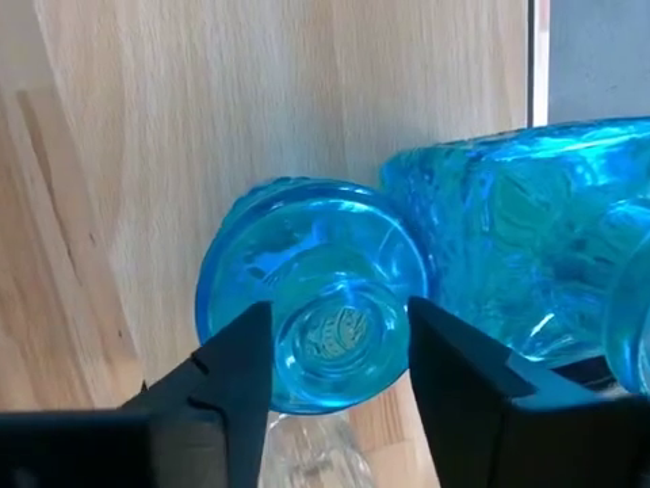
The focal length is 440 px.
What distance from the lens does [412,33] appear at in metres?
0.188

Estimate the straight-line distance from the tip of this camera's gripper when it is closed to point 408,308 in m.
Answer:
0.018

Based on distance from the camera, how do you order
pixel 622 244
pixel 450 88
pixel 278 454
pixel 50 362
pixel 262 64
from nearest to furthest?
pixel 622 244, pixel 262 64, pixel 450 88, pixel 50 362, pixel 278 454

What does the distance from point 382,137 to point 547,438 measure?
0.160 m

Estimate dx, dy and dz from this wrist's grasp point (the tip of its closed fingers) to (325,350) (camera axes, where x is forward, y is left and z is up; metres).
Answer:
(0.002, 0.004, -0.008)

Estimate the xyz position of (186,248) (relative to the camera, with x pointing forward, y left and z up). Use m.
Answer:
(0.189, 0.061, -0.002)

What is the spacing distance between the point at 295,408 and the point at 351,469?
0.197m

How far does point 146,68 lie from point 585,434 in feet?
0.578

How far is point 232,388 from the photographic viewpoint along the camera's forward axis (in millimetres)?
65

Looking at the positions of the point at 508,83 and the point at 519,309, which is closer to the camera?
the point at 519,309

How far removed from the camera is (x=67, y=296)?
0.223 metres

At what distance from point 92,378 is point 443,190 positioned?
21.5 centimetres

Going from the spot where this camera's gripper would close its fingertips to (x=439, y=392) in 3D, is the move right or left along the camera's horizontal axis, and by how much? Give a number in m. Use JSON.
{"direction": "right", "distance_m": 0.017}

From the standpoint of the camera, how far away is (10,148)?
19.8cm

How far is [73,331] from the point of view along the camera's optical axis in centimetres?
22.9

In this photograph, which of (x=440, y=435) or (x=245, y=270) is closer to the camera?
(x=440, y=435)

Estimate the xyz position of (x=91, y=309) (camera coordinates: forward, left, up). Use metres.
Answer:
(0.228, 0.126, -0.035)

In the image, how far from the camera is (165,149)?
6.92 inches

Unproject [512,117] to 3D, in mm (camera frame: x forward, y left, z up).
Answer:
(211, -87, 59)

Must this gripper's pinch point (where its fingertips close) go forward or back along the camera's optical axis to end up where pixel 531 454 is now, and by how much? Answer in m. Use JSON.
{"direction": "back", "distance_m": 0.053}

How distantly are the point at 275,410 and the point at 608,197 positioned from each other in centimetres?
10.4

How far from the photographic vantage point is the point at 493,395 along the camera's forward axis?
6.5 cm

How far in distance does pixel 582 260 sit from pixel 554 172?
26 mm

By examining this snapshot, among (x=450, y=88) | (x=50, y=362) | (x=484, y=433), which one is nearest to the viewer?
(x=484, y=433)

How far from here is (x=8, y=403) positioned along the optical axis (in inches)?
9.05

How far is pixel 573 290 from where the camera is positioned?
113 mm

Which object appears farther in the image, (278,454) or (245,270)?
(278,454)
